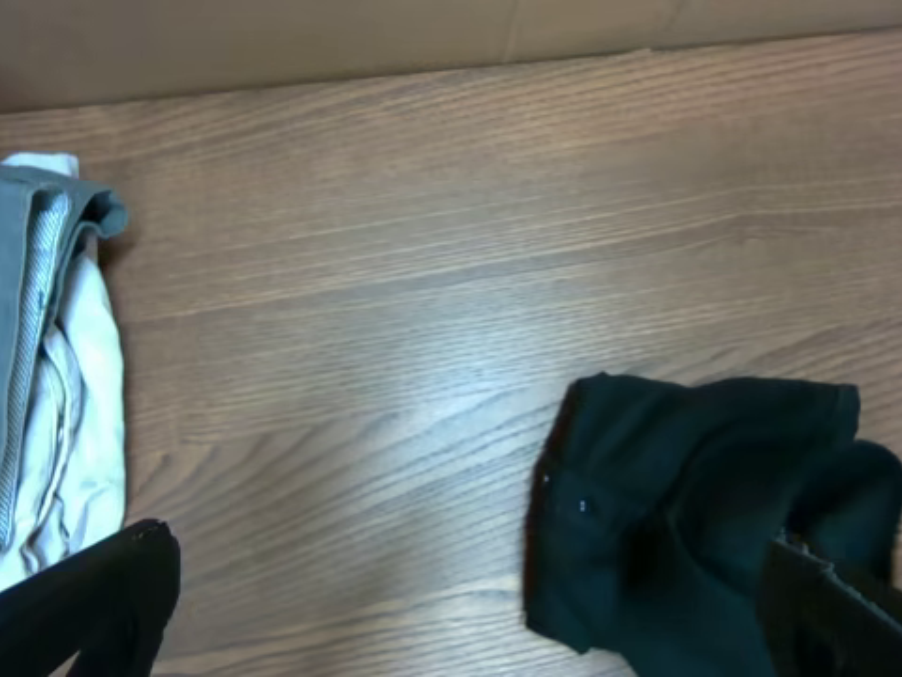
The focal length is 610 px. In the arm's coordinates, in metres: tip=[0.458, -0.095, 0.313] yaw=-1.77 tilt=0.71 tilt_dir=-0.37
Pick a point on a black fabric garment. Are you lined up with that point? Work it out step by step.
Black fabric garment: pixel (684, 471)
Spot straight below the gripper: (396, 504)
Error right in the picture: about 0.184 m
Error up in the picture: about 0.024 m
Picture right, in the arm's axes = (cos(yaw), sin(yaw)) = (cos(-1.77), sin(-1.77)) = (-0.198, -0.980)
Picture up, in the arm's axes = (-sin(yaw), cos(yaw)) = (0.980, -0.198)
Move = error right * picture right + error up * picture up = 0.184 * (-0.198, -0.980) + 0.024 * (0.980, -0.198) = (-0.013, -0.185) m
Goal = tip + move = (0.458, -0.095) + (-0.013, -0.185) = (0.445, -0.280) m
Distance to move = sqrt((-0.013)^2 + (-0.185)^2) = 0.185 m
Lined up (within 0.02 m)? 0.185 >= 0.02, so no
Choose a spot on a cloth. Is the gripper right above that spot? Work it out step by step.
Cloth: pixel (38, 207)
Spot straight below the gripper: (396, 504)
Error right in the picture: about -0.199 m
Error up in the picture: about 0.151 m
Picture right, in the arm's axes = (cos(yaw), sin(yaw)) = (cos(-1.77), sin(-1.77)) = (-0.198, -0.980)
Picture up, in the arm's axes = (-sin(yaw), cos(yaw)) = (0.980, -0.198)
Move = error right * picture right + error up * picture up = -0.199 * (-0.198, -0.980) + 0.151 * (0.980, -0.198) = (0.187, 0.165) m
Goal = tip + move = (0.458, -0.095) + (0.187, 0.165) = (0.645, 0.070) m
Distance to move = sqrt(0.187^2 + 0.165^2) = 0.249 m
Lined up (within 0.02 m)? 0.249 >= 0.02, so no
